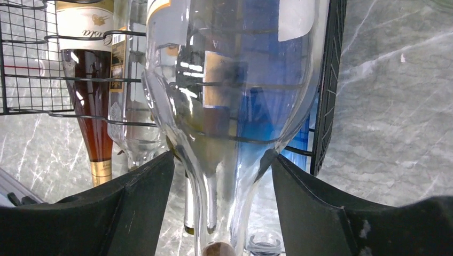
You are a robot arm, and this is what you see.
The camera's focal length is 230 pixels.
**How much space is there between your fingertips and the wine bottle at pixel (x=84, y=18), in mm? Reply in plain English.**
Around 272 millimeters, I'd say.

